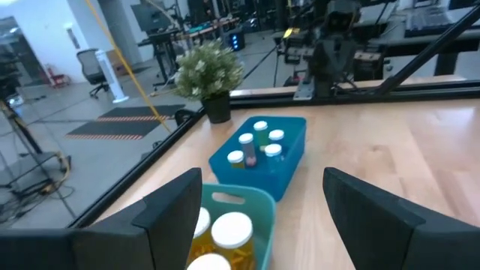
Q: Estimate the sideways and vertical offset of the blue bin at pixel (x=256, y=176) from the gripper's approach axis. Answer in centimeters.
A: right 1.0 centimeters, down 12.1 centimeters
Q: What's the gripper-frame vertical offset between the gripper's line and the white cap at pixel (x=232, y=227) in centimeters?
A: down 12.9 centimeters
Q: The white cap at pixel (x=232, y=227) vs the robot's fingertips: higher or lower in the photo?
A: lower
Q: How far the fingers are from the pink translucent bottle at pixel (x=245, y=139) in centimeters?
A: 34.3 centimeters
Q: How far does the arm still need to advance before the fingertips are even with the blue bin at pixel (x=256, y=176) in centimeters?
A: 22.1 centimeters
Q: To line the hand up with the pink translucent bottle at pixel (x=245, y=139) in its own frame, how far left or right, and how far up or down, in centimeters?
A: left 0.5 centimeters, down 10.2 centimeters
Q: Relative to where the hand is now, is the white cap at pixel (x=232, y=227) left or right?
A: left
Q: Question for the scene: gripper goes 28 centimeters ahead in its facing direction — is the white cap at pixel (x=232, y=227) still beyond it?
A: no
